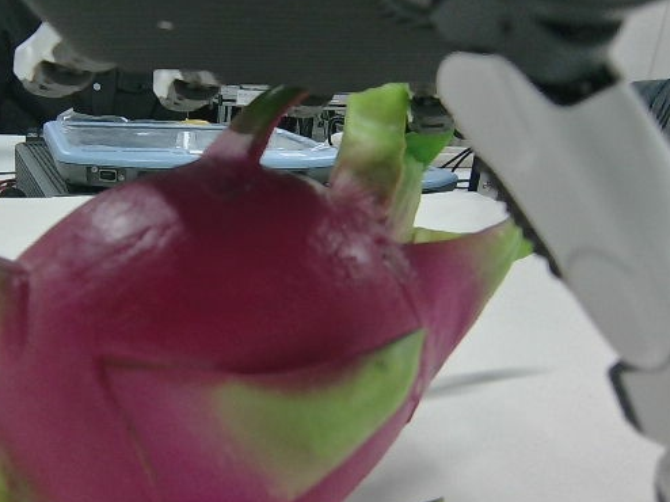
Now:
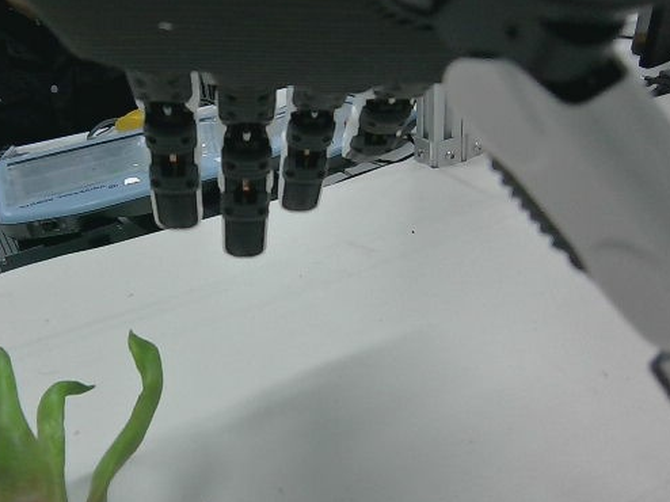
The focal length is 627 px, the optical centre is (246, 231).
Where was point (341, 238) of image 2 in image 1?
hidden
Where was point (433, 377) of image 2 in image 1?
[535, 343]
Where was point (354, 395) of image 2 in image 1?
hidden
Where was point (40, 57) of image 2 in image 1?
hidden
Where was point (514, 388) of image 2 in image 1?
hidden
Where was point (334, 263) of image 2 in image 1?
hidden
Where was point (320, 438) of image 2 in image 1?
hidden
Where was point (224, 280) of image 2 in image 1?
hidden
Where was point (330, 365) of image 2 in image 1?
hidden
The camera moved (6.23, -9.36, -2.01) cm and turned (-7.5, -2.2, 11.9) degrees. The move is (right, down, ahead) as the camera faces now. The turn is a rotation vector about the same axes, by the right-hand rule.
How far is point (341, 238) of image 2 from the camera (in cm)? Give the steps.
Match in image 1: hidden, so can't triangulate
Depth ≈ 48.4 cm
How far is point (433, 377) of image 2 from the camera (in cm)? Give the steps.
Match in image 1: (535, 343)
Lens distortion: small
Without the rotation = (535, 343) rotated by (7.5, 2.2, -11.9) degrees = (571, 197)
Disparity in y = 197 - 377 = -180 px
Pixels from centre = 197 - 231 = -34 px
Depth = (focal length · move down - pixels from centre · move ahead) / disparity = (627 · (-9.36) - (-34) · (-2.01)) / (-180) = (-5868.72 - 68.34) / (-180) = -5937.06 / (-180) = 33.0 cm
